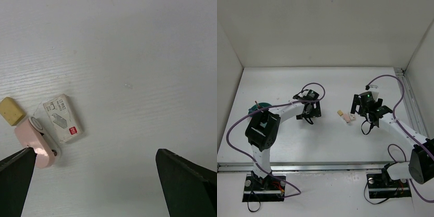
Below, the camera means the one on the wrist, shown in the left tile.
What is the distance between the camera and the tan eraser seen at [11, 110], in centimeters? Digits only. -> 26.1
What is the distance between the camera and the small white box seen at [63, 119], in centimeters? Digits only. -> 25.2
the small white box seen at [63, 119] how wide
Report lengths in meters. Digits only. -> 0.030
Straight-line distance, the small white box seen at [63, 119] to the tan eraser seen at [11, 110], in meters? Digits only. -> 0.069
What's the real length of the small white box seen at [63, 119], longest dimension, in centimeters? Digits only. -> 5.3
